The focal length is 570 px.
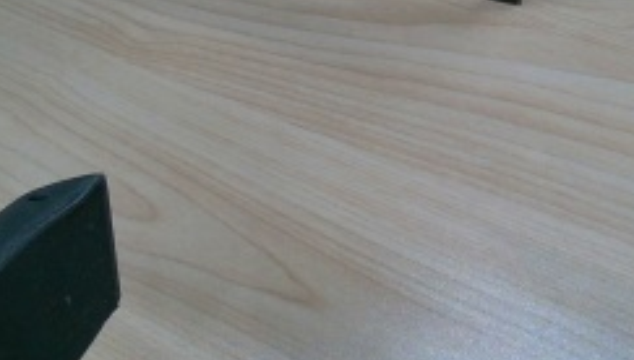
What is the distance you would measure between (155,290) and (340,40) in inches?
3.45

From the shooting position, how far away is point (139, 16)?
16.7 centimetres

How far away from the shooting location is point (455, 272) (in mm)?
111

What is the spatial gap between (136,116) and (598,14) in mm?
137

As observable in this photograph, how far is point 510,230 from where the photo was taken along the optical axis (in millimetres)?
117

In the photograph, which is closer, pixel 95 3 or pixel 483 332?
pixel 483 332

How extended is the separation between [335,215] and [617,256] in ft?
0.189

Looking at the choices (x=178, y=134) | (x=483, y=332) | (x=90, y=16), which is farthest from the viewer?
(x=90, y=16)

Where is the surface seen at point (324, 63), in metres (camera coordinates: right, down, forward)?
(0.002, -0.032, 0.153)

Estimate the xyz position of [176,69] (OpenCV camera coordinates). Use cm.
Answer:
(-3.7, -3.0, 15.1)

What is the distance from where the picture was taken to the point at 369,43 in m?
0.159

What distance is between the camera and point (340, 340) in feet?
0.334

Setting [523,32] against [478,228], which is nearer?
[478,228]

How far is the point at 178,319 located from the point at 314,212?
3.5 cm

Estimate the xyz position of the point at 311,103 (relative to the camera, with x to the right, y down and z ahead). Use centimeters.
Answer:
(-0.1, -2.0, 14.3)

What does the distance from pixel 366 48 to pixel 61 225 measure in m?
0.108

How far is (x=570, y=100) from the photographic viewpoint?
14.3cm

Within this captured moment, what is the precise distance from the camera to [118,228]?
117 millimetres

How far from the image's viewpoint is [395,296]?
108 mm

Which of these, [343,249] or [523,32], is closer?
[343,249]

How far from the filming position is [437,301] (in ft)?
0.351

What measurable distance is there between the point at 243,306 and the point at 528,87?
0.093 meters

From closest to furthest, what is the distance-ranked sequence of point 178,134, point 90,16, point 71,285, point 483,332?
1. point 71,285
2. point 483,332
3. point 178,134
4. point 90,16
